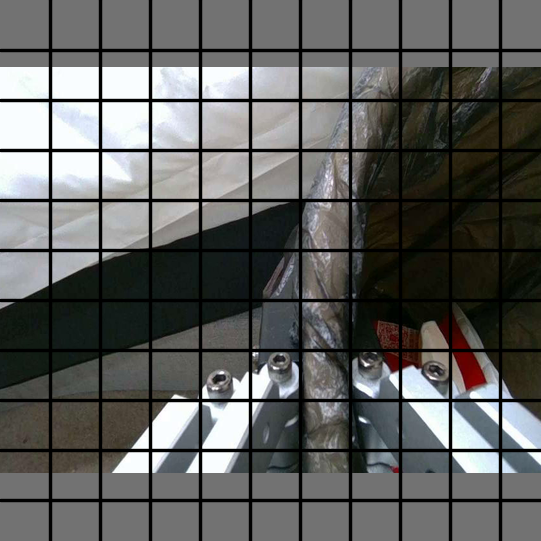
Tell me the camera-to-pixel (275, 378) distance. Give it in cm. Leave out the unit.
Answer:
9.7
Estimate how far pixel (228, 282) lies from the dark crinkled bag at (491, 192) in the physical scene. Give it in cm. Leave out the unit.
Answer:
31.1
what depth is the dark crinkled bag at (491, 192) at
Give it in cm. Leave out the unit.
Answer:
18.8
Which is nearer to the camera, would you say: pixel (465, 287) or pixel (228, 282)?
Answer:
pixel (465, 287)
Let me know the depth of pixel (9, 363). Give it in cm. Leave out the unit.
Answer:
44.6
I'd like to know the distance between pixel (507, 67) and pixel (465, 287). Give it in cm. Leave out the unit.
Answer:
12.0
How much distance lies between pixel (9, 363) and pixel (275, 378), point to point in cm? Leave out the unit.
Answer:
50.7
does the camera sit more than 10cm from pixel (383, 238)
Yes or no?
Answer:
Yes.
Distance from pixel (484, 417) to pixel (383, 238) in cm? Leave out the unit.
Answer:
13.1
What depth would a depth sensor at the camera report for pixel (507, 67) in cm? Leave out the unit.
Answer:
12.9
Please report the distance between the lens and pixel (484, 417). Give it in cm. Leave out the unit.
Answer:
7.5
